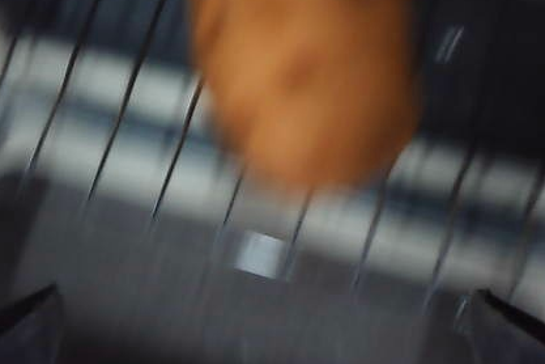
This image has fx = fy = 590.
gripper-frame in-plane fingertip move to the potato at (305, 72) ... right 0.3 in / up 1.8 in
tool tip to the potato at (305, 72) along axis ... 1.3 in
